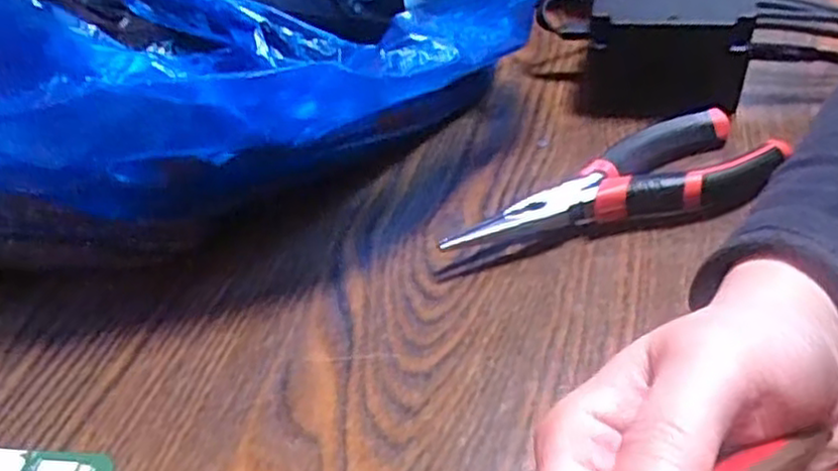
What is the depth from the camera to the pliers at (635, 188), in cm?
33.1
